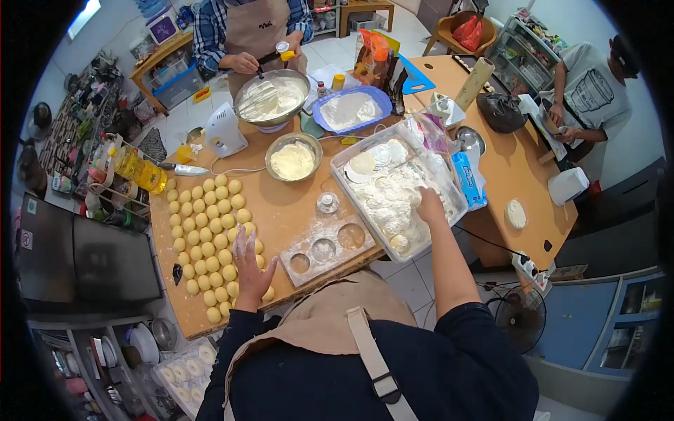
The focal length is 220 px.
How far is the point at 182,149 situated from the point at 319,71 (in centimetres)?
65.7

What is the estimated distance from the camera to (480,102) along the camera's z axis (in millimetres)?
734

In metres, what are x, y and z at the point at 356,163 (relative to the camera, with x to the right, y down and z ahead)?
(0.045, -0.169, 0.649)

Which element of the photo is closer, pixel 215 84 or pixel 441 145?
pixel 441 145

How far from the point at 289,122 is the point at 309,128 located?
8.6 cm

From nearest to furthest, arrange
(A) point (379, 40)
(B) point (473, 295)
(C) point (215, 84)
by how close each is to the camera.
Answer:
(B) point (473, 295)
(A) point (379, 40)
(C) point (215, 84)

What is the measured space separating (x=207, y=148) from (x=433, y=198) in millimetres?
803

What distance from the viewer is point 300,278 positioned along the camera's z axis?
1.908ft

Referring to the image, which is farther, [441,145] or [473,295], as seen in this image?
[441,145]

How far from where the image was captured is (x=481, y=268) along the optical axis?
1.170m

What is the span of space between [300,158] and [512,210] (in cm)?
78.4

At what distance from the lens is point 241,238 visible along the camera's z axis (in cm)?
41.7

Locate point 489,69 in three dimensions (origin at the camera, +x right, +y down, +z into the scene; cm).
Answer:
(49.5, -50.3, 46.4)

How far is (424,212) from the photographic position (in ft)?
1.675

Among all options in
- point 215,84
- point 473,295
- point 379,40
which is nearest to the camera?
point 473,295

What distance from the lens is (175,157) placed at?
0.650 metres

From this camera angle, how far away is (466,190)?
1.958 feet

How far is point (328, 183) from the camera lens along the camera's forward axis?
2.177ft

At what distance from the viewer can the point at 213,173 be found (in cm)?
65.8

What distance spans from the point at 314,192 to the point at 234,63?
537mm

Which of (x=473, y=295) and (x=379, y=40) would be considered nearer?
(x=473, y=295)

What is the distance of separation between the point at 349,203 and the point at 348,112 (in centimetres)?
33.8

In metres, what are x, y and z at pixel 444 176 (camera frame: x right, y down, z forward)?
(0.337, -0.140, 0.649)
